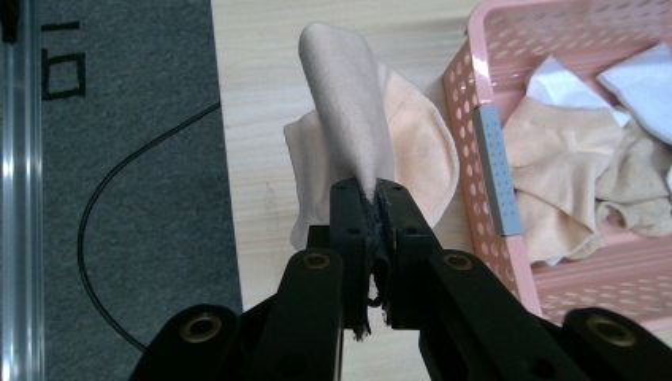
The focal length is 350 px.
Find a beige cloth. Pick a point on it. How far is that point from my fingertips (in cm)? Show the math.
Where the fingertips would meet: at (365, 213), depth ≈ 11.4 cm
Beige cloth: at (371, 135), depth ≈ 12.2 cm
Ahead = object depth - fingertip depth = 12.2 - 11.4 = 0.8 cm
Right of the fingertips ≈ 0.3 cm
Down from the fingertips ≈ -2.7 cm
Straight-line distance = √(ahead² + right² + down²) = √(0.8² + 0.3² + (-2.7)²) = 2.8 cm
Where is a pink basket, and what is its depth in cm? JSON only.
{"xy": [584, 30], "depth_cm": 26.1}
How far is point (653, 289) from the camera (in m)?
0.245
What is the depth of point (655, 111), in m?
0.281
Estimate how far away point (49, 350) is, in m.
0.838
